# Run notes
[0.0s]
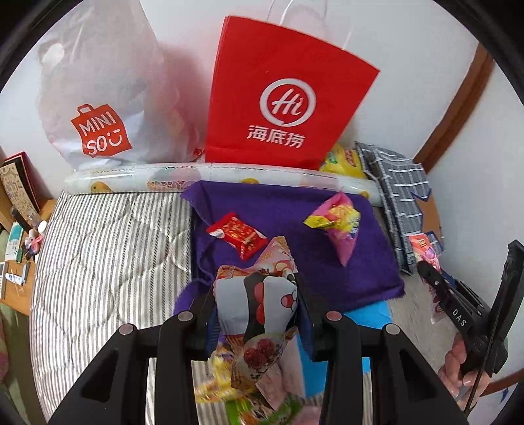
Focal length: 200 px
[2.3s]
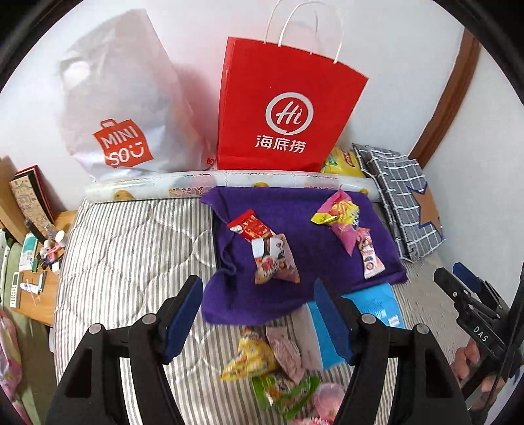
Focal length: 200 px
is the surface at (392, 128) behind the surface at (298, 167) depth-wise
Yes
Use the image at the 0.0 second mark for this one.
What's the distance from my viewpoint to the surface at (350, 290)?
Approx. 28.2 centimeters
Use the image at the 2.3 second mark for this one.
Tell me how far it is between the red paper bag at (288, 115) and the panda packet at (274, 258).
Approx. 24.2 centimeters
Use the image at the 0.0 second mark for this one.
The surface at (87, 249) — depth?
Approx. 21.5 centimeters
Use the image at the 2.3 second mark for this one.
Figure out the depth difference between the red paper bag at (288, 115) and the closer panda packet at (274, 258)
Approx. 6.4 centimeters
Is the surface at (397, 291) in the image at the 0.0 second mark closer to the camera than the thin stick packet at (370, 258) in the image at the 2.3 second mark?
Yes
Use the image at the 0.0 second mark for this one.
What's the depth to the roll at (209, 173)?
Approx. 28.6 centimeters
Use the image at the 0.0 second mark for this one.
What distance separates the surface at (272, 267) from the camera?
Approx. 11.8 centimeters
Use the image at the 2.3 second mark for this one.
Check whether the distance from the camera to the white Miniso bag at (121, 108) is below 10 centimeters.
No
